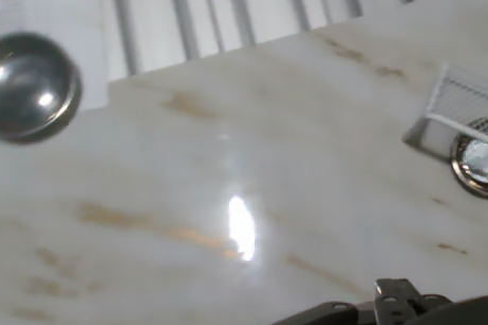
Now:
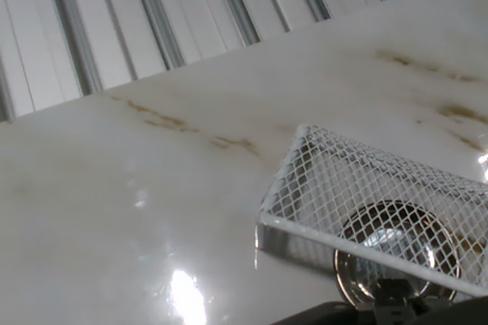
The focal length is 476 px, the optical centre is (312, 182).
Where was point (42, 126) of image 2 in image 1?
[274, 49]
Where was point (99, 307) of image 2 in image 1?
[311, 163]
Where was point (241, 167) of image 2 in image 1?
[396, 87]
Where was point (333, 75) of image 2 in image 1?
[461, 29]
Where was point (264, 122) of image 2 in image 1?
[412, 59]
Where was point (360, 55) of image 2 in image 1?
[481, 16]
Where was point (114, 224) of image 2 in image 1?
[319, 115]
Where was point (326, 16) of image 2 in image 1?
out of view
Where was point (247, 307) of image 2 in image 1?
[397, 174]
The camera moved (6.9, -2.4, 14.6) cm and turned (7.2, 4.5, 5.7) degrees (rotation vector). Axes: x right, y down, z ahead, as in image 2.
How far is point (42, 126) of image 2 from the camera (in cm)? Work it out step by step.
Match in image 1: (274, 49)
Lens distortion: small
With the camera's turn undone = (274, 49) rotated by (-7.2, -4.5, -5.7) degrees = (228, 117)
Parallax in x = 228 - 42 = 186 px
Pixels from centre = 228 - 312 = -84 px
Depth = (focal length * move right - pixels from centre * move ahead) / parallax = (476 * 6.9 - (-84) * 14.6) / 186 = (3284.4 - (-1226.4)) / 186 = 4510.8 / 186 = 24.3 cm
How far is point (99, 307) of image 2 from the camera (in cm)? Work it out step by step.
Match in image 1: (311, 163)
Lens distortion: small
With the camera's turn undone = (311, 163) rotated by (-7.2, -4.5, -5.7) degrees = (275, 225)
Parallax in x = 275 - 99 = 176 px
Pixels from centre = 275 - 312 = -37 px
Depth = (focal length * move right - pixels from centre * move ahead) / parallax = (476 * 6.9 - (-37) * 14.6) / 176 = (3284.4 - (-540.2)) / 176 = 3824.6 / 176 = 21.7 cm
